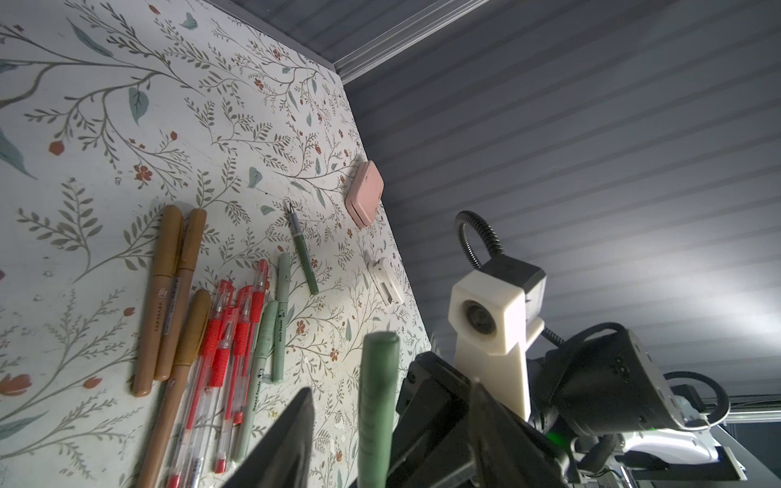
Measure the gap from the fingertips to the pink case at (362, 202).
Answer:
Around 17.5 inches
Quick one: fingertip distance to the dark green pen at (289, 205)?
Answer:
Around 13.1 inches
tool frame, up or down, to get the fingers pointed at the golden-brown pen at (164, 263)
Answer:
Down
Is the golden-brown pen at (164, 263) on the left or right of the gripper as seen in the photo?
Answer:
Left
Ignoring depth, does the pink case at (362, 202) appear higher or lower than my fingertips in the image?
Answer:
Higher
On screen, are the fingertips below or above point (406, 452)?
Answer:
Above
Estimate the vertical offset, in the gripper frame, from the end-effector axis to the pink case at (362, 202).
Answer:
3.2 inches down
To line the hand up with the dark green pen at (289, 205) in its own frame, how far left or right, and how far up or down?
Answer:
5.5 inches to the left; 1.5 inches down
